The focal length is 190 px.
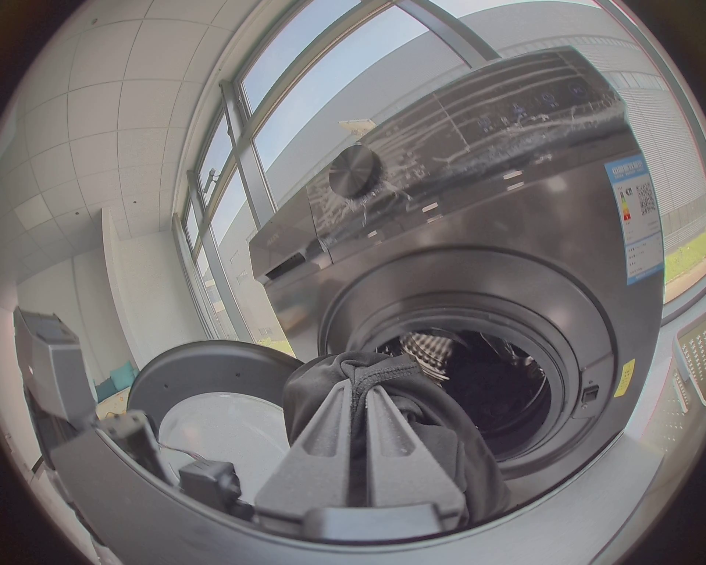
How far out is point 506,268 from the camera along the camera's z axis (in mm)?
145

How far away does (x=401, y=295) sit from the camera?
0.712 ft

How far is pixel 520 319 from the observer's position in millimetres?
151

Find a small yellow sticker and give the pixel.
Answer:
[627, 376]

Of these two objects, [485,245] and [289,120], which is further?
[289,120]

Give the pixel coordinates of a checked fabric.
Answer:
(431,349)

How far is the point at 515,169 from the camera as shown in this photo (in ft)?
0.366

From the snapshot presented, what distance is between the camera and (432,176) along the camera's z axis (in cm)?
14.7

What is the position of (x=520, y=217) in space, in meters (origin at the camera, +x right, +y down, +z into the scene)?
(0.140, -0.054, 0.123)

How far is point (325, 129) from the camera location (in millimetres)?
900

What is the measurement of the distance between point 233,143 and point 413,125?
173.1 centimetres

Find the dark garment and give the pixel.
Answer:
(411, 411)

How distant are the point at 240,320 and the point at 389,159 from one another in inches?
101.74

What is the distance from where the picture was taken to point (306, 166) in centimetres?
104.4

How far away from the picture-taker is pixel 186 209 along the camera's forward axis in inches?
101.17

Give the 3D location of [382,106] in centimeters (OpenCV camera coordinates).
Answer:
(13.6, -82.8, 70.0)

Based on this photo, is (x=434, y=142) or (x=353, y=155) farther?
(x=353, y=155)

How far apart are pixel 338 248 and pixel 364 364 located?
16.4 cm

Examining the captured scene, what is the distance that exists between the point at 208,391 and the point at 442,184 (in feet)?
1.336

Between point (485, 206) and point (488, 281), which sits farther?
point (488, 281)
